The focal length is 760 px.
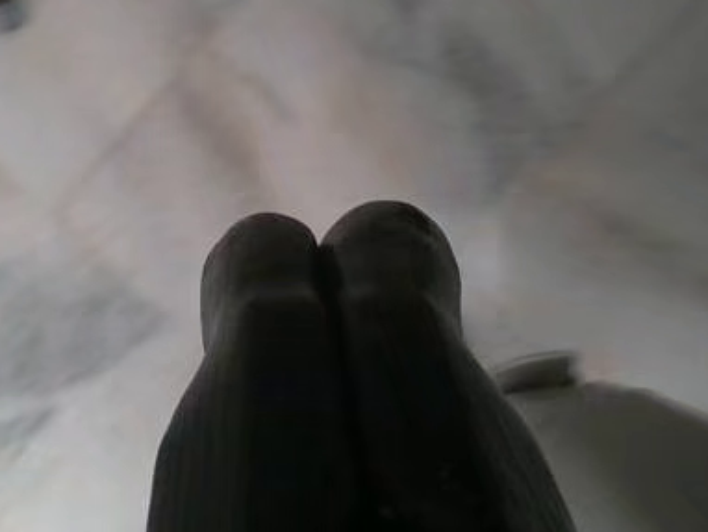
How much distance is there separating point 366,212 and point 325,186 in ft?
1.695

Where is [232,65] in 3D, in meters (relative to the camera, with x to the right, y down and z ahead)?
(-0.099, -0.163, 0.608)

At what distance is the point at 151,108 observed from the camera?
608 millimetres

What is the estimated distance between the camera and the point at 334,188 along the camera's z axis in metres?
0.609

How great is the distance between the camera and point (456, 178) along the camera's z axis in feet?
1.999

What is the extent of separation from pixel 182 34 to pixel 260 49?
66 mm

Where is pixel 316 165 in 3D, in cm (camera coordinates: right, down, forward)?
(-3.1, -8.0, 60.9)

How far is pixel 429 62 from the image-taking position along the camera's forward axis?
0.609m

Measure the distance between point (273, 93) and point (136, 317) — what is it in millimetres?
213

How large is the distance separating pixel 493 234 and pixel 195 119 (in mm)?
254

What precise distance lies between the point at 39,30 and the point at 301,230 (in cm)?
61.4

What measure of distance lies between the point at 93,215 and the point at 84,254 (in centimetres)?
3.3

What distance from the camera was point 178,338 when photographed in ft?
2.010

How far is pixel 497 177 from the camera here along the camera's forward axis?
0.610 m

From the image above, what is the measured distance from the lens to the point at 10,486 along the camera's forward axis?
615 mm

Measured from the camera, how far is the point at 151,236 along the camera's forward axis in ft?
2.000

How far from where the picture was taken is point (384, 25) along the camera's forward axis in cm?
60.9

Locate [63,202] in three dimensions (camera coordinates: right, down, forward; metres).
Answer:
(-0.240, -0.052, 0.609)
